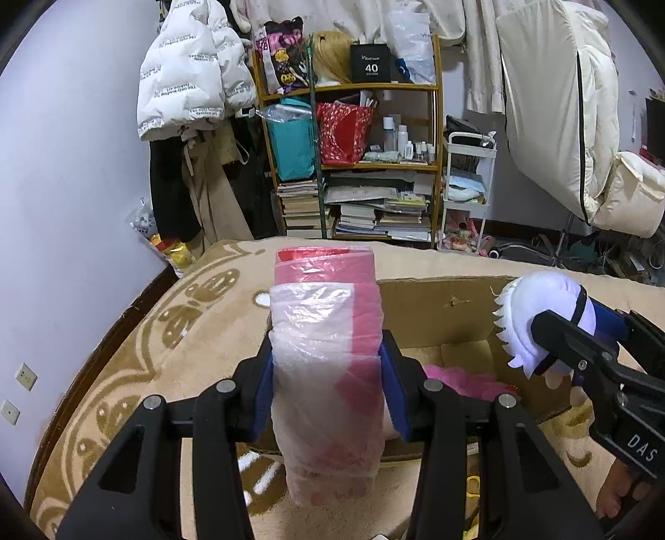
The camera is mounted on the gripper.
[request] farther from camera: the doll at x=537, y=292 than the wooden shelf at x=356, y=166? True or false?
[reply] False
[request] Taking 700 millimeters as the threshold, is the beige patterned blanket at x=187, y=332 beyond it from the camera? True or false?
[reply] False
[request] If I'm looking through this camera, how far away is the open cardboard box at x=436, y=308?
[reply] 23.5 centimeters
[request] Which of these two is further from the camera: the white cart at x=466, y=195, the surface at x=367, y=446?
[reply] The white cart at x=466, y=195
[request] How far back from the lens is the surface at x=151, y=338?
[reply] 34.3 centimeters
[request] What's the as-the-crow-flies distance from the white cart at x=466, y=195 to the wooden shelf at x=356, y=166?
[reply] 44.7 centimeters
